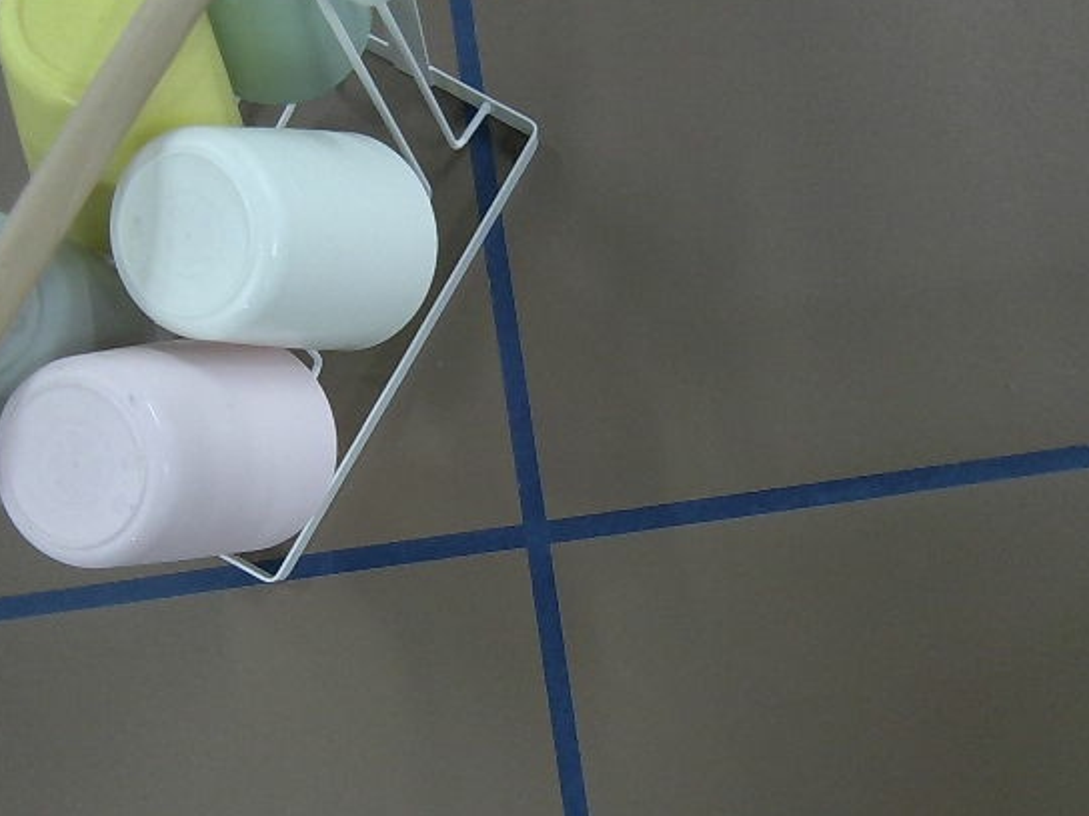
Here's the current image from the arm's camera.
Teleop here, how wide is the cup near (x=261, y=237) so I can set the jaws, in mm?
Approximately 61 mm
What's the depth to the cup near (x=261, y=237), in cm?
Approximately 24.9 cm
